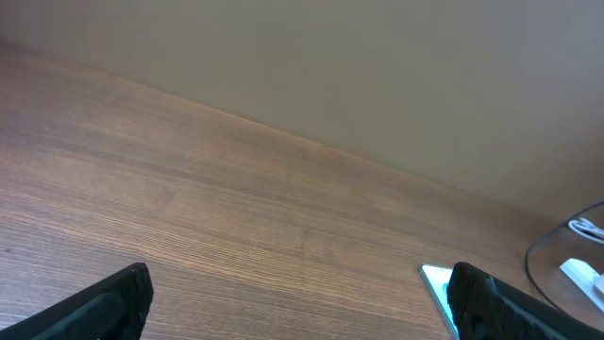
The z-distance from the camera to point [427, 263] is 43 cm.
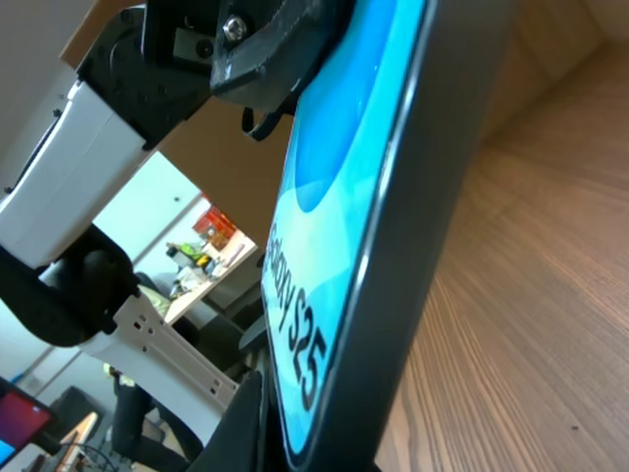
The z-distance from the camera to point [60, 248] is 32 cm.
